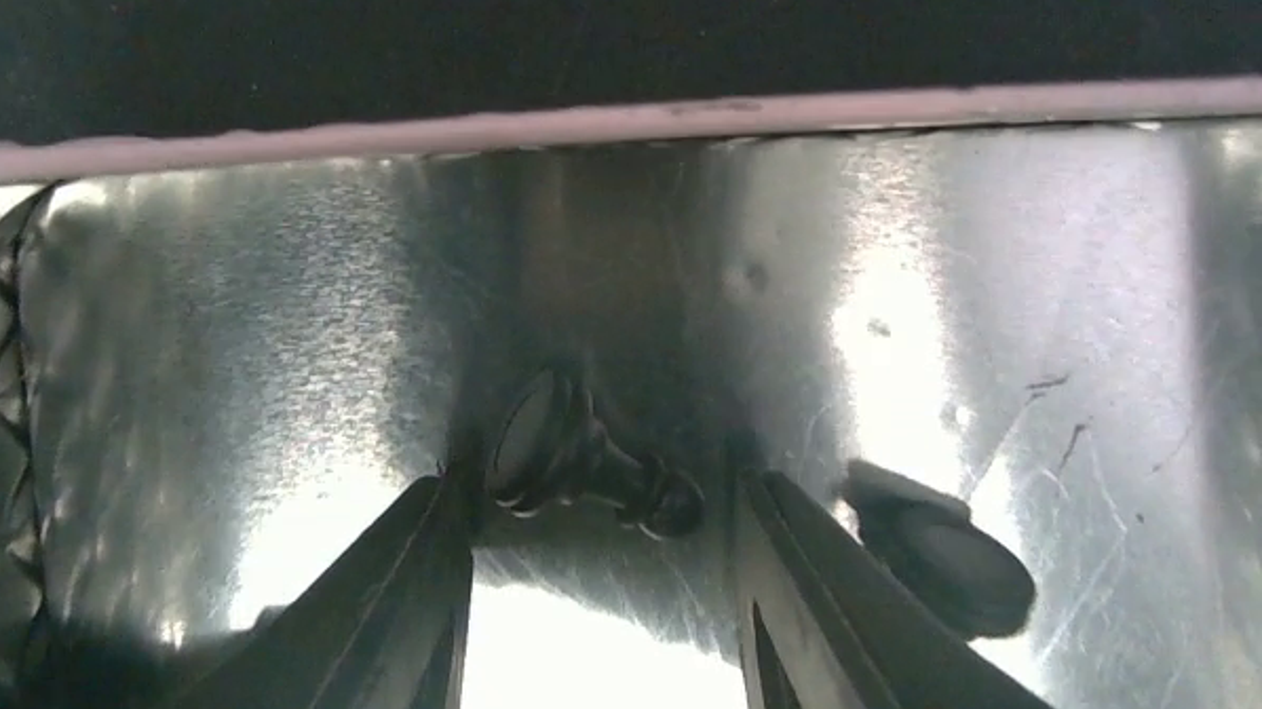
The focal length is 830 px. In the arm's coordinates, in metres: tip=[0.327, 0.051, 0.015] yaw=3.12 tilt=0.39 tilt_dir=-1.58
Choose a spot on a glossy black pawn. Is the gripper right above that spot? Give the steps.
Glossy black pawn: at (556, 456)
Spot straight below the gripper: (602, 503)
Offset right in the image ≈ -0.006 m
Offset up in the image ≈ 0.005 m
Image right, in the arm's axes = (cos(yaw), sin(yaw)) = (cos(3.12), sin(3.12)) = (-1.000, 0.022)
Image up, in the arm's axes = (-sin(yaw), cos(yaw)) = (-0.022, -1.000)
Move = offset right × image right + offset up × image up = -0.006 × (-1.000, 0.022) + 0.005 × (-0.022, -1.000) = (0.006, -0.005) m
Goal = tip + move = (0.327, 0.051) + (0.006, -0.005) = (0.333, 0.046) m
Length of the move = √(0.006² + (-0.005)²) = 0.008 m
Lined up (within 0.02 m)? 0.008 < 0.02, so yes
